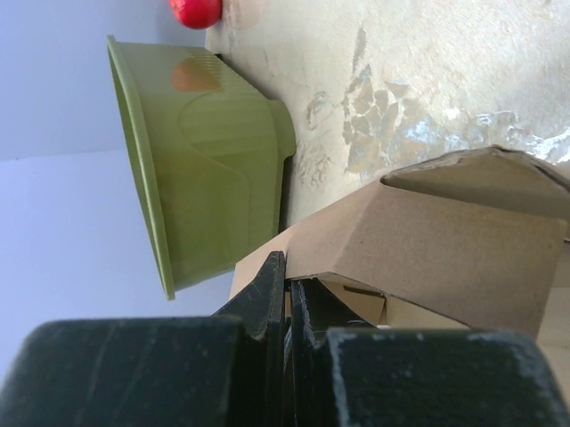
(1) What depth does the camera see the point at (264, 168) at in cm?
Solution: 38.8
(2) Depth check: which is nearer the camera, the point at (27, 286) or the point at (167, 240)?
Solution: point at (167, 240)
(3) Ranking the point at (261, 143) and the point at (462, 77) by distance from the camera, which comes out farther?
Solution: point at (261, 143)
